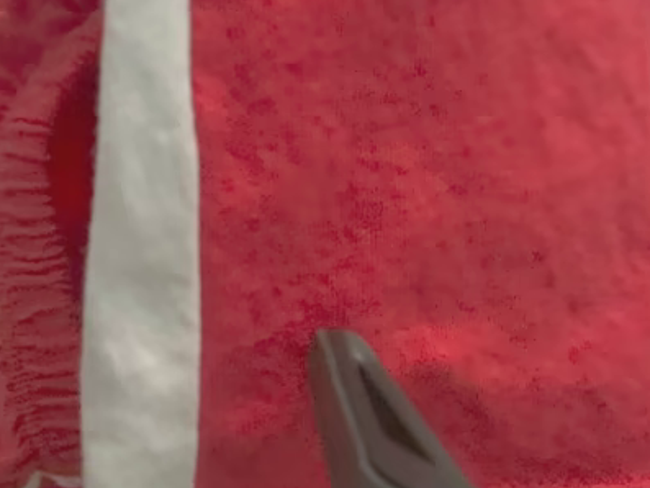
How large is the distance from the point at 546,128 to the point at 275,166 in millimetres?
40

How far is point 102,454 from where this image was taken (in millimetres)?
108

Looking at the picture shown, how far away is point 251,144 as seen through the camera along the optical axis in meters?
0.114

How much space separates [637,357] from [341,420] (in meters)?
0.057

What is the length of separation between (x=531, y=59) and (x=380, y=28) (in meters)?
0.023

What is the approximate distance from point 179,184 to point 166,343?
0.87 inches

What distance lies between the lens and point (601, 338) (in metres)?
0.131

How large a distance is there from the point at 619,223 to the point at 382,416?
0.184ft

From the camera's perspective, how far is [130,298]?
0.354 feet

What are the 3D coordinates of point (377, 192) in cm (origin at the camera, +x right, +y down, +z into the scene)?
(0.7, -0.7, 12.2)

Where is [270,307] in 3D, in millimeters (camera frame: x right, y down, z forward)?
(-8, 9, 116)

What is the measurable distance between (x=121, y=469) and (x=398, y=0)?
0.077m

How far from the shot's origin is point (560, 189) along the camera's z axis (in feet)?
0.424

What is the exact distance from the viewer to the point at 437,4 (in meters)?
0.123

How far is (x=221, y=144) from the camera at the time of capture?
113 millimetres

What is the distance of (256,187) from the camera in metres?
0.115

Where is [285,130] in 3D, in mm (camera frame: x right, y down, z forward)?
(-6, -16, 116)

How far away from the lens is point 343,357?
104 mm
